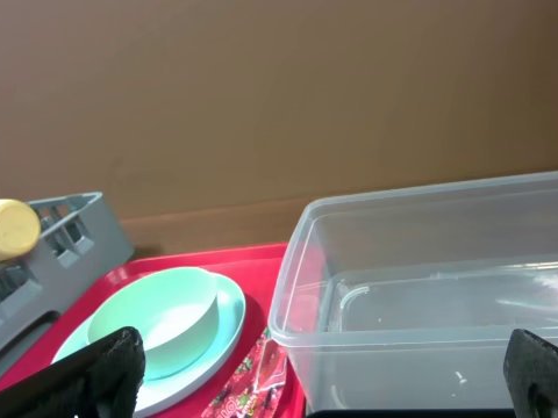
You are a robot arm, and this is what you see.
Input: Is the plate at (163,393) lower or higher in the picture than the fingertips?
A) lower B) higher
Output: A)
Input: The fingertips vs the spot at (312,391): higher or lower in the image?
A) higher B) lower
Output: A)
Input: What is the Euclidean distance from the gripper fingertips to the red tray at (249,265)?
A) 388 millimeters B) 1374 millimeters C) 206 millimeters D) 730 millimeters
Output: A)
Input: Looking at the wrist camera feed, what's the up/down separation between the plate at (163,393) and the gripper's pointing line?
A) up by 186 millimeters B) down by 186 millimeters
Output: B)
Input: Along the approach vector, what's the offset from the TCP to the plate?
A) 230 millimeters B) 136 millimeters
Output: B)
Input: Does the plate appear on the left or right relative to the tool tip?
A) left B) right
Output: A)
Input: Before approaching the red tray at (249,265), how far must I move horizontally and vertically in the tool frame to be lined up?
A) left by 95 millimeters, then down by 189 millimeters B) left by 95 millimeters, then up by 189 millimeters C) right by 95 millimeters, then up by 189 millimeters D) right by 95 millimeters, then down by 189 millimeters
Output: A)
